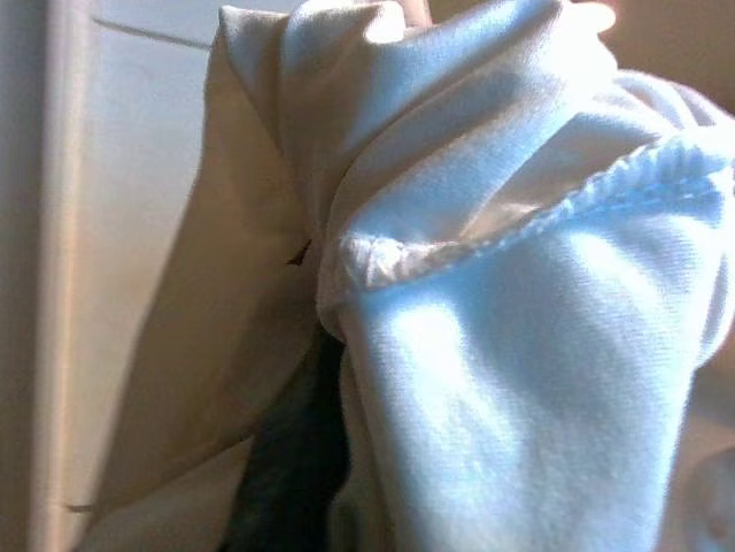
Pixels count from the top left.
Question: Guess how far the surface at x=357, y=109 is from the lens. (in mm)
Answer: roughly 75mm

Question: How far is the surface at x=371, y=90 from me, looking through this camera (mm)?
Answer: roughly 74mm

Question: For this image, determine the depth of the surface at x=349, y=94. (in mm)
Answer: roughly 77mm

Question: Tell me the distance between the surface at x=348, y=227 and the surface at x=349, y=94. (in mm)
Answer: roughly 28mm

Question: What is the direct line distance between the surface at x=597, y=358 and the surface at x=633, y=206 (mm)?
Answer: roughly 21mm

